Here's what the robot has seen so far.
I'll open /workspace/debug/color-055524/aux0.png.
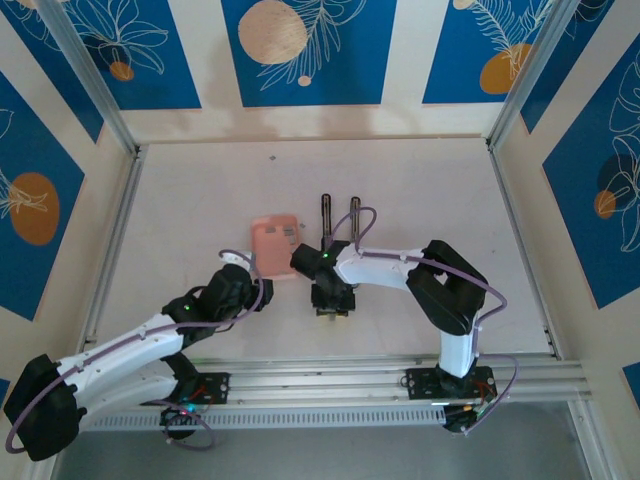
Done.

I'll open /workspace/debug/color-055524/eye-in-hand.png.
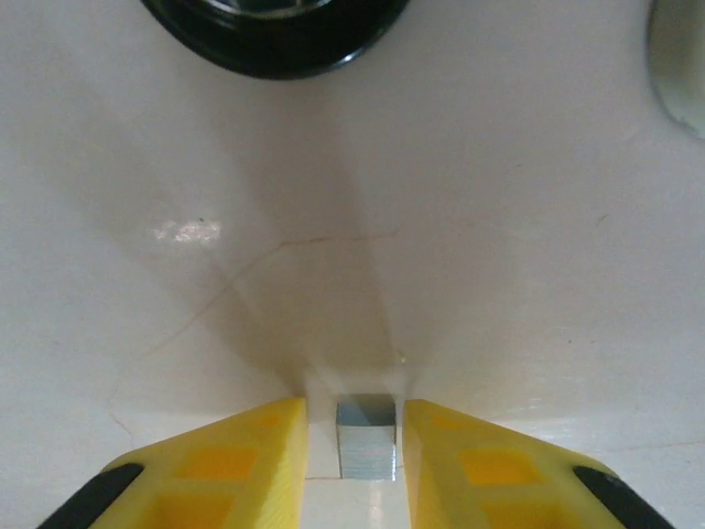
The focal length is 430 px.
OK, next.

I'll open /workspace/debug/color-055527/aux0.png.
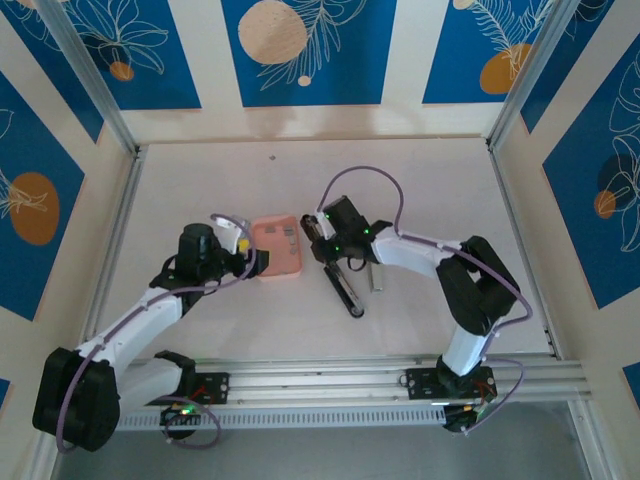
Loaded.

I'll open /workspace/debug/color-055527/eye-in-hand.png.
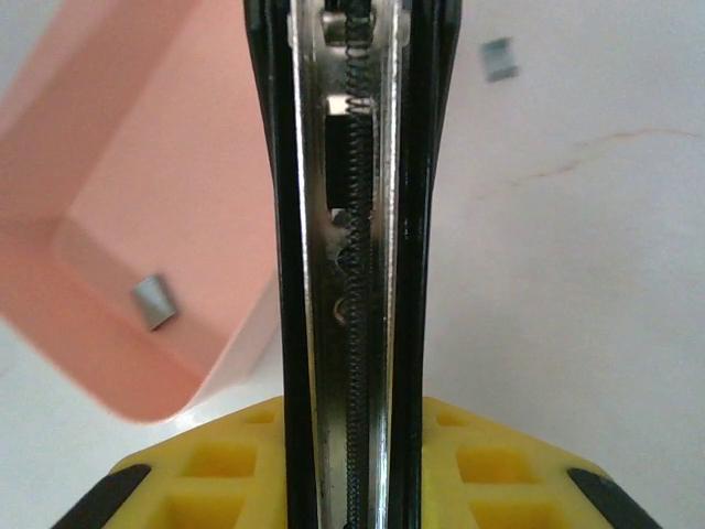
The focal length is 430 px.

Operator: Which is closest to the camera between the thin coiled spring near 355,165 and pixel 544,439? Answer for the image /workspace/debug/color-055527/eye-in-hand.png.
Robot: thin coiled spring near 355,165
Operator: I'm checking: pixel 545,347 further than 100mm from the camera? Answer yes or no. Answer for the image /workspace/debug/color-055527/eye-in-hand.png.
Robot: yes
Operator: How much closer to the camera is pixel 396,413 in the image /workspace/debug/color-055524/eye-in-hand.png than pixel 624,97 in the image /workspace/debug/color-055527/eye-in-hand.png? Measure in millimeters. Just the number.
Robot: 56
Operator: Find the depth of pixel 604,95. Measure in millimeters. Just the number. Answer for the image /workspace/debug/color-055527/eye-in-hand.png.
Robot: 150
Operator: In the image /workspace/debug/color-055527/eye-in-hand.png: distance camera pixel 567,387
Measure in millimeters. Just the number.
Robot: 137
